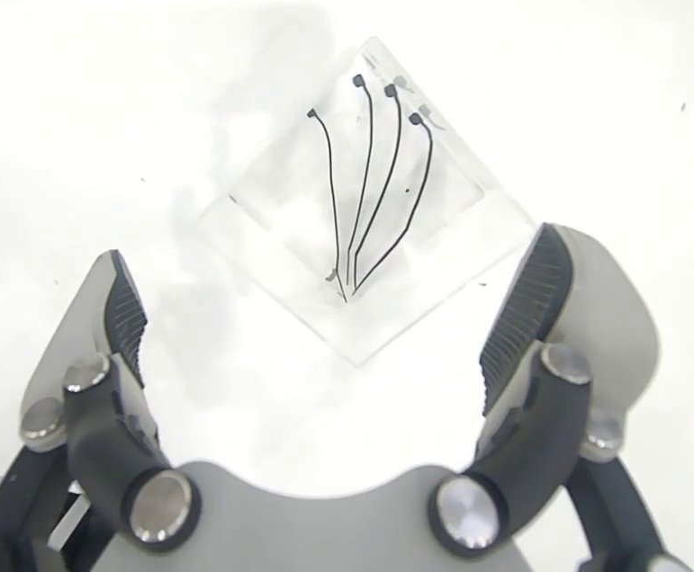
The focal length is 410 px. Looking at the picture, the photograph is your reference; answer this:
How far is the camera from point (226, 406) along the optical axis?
0.242m

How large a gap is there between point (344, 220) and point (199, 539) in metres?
0.144

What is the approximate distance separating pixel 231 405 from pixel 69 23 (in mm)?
204

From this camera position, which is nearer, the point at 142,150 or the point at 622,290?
the point at 622,290

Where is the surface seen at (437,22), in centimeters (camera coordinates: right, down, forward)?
(3.5, -10.2, 14.3)

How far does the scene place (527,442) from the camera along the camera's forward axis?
0.073 metres

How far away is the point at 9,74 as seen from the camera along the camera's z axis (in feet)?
0.464

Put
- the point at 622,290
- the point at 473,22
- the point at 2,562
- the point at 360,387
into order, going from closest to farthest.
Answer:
the point at 2,562, the point at 622,290, the point at 473,22, the point at 360,387

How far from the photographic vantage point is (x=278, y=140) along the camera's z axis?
163mm

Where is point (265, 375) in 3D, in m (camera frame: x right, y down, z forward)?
(-0.047, 0.048, 0.231)

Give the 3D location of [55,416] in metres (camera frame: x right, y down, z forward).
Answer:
(-0.057, 0.025, 0.079)

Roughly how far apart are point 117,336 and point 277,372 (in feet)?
0.449

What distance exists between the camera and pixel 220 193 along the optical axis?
0.569ft

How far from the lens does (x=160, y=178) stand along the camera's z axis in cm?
16.8

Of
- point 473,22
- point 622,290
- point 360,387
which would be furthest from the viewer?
point 360,387

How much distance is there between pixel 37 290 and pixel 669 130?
0.302m

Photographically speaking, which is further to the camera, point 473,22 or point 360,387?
point 360,387

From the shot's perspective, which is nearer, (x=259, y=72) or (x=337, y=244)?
(x=259, y=72)

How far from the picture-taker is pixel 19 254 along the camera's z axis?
7.24 inches

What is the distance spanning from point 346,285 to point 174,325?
9.3cm

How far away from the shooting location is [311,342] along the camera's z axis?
0.220 m

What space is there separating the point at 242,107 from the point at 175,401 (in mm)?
172

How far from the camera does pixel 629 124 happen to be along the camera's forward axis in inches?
6.66
